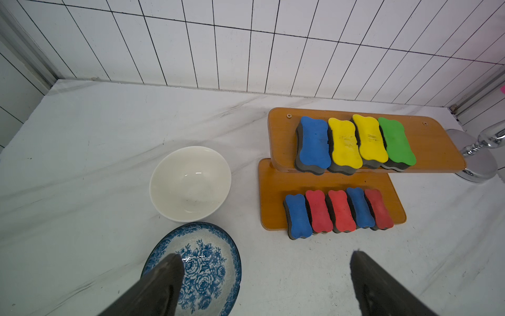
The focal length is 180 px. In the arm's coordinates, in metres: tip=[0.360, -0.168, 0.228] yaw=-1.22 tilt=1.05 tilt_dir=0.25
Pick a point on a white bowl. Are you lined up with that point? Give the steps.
White bowl: at (190, 183)
Spot straight below the gripper: (239, 271)
Gap right in the picture ~ -0.094 m
Gap up in the picture ~ 0.129 m
Picture right, in the arm's axes = (cos(yaw), sin(yaw)) = (cos(-1.22), sin(-1.22)) = (0.344, -0.939)
Picture up, in the arm's axes = (-sin(yaw), cos(yaw)) = (0.939, 0.344)
Move = gap right * picture right + gap up * picture up = -0.094 * (0.344, -0.939) + 0.129 * (0.939, 0.344) = (0.089, 0.133) m
Target = tip + move = (0.360, -0.168) + (0.089, 0.133) = (0.449, -0.035) m
Length of the move = sqrt(0.089**2 + 0.133**2) = 0.160 m
Lined up (within 0.02 m)? 0.160 >= 0.02, so no
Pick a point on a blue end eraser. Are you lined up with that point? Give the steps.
Blue end eraser: at (360, 210)
Spot straight below the gripper: (239, 271)
Gap right in the picture ~ 0.209 m
Gap up in the picture ~ 0.089 m
Picture right, in the arm's axes = (cos(yaw), sin(yaw)) = (cos(-1.22), sin(-1.22)) = (0.344, -0.939)
Picture up, in the arm's axes = (-sin(yaw), cos(yaw)) = (0.939, 0.344)
Move = gap right * picture right + gap up * picture up = 0.209 * (0.344, -0.939) + 0.089 * (0.939, 0.344) = (0.155, -0.166) m
Target = tip + move = (0.360, -0.168) + (0.155, -0.166) = (0.515, -0.334) m
Length of the move = sqrt(0.155**2 + (-0.166)**2) = 0.227 m
Lined up (within 0.02 m)? 0.227 >= 0.02, so no
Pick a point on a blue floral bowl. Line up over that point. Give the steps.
Blue floral bowl: at (206, 247)
Spot straight below the gripper: (239, 271)
Gap right in the picture ~ -0.050 m
Gap up in the picture ~ 0.030 m
Picture right, in the arm's axes = (cos(yaw), sin(yaw)) = (cos(-1.22), sin(-1.22)) = (0.344, -0.939)
Picture up, in the arm's axes = (-sin(yaw), cos(yaw)) = (0.939, 0.344)
Move = gap right * picture right + gap up * picture up = -0.050 * (0.344, -0.939) + 0.030 * (0.939, 0.344) = (0.011, 0.057) m
Target = tip + move = (0.360, -0.168) + (0.011, 0.057) = (0.371, -0.111) m
Length of the move = sqrt(0.011**2 + 0.057**2) = 0.058 m
Lined up to begin with (within 0.02 m)? 0.058 >= 0.02, so no
